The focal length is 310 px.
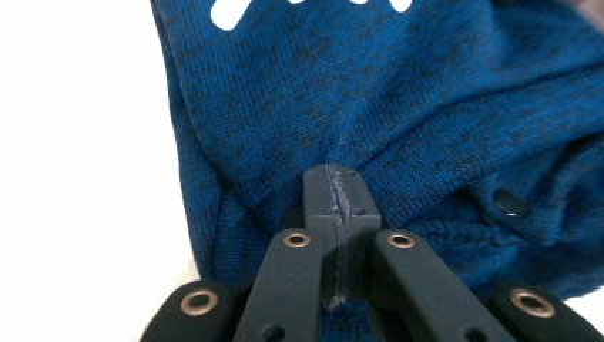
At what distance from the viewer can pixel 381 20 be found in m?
0.160

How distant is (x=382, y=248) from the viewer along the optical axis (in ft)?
0.229

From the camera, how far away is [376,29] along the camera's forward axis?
157 millimetres

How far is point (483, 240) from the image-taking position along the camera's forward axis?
0.122 meters

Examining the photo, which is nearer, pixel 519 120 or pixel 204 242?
pixel 204 242

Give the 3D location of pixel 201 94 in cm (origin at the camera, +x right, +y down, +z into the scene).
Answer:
(-4.1, -3.1, 12.5)

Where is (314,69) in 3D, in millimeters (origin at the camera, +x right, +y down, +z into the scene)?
(5, -45, 137)

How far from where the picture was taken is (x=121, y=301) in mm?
113

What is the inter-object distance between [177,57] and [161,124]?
0.098 ft

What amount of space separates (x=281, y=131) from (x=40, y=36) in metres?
0.118

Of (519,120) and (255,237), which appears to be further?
(519,120)

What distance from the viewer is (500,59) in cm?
16.1

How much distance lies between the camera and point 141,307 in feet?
0.373

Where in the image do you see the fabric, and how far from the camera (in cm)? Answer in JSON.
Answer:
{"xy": [398, 100], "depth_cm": 14.1}

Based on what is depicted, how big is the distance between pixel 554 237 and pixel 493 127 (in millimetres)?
51

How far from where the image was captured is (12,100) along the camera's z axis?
0.128 metres

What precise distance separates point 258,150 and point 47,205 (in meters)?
0.084
